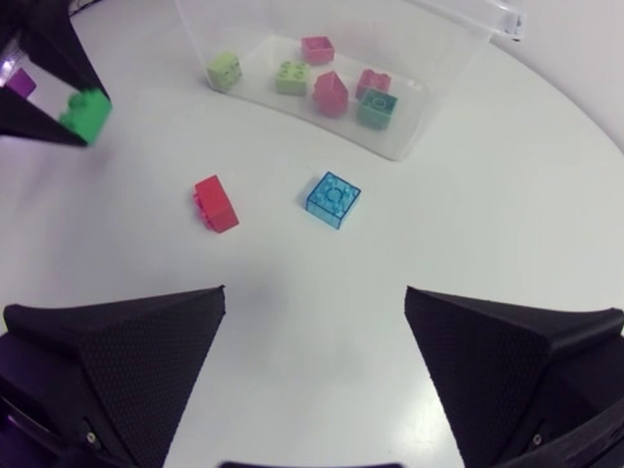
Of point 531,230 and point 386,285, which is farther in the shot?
point 531,230

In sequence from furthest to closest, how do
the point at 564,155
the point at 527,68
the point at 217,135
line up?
the point at 527,68 → the point at 564,155 → the point at 217,135

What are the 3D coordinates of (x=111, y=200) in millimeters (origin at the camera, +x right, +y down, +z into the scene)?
(-193, -29, 236)

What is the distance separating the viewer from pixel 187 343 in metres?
0.08

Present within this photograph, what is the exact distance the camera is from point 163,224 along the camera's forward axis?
9.04 inches

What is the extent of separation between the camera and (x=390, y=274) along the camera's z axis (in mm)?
222

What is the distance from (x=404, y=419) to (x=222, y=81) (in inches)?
13.64

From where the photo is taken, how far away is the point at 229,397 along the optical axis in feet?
0.60

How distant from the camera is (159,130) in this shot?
0.877 feet

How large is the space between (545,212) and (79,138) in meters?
0.42

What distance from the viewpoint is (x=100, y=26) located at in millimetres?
381

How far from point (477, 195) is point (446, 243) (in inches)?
2.63

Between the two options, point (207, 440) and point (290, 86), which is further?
point (290, 86)

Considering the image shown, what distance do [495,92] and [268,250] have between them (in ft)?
1.20

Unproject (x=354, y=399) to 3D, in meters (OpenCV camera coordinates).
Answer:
(0.029, 0.119, 0.187)

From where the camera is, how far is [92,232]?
0.22 m

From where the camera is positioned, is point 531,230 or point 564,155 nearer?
point 531,230

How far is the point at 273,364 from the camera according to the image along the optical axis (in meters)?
0.20

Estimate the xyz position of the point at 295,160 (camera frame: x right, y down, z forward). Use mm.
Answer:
(-15, -65, 257)

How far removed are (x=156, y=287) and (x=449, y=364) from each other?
0.697 ft

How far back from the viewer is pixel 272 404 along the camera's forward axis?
18.3 centimetres

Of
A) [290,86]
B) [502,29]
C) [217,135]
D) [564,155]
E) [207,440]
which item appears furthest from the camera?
[564,155]

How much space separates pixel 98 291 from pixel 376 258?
0.782 feet
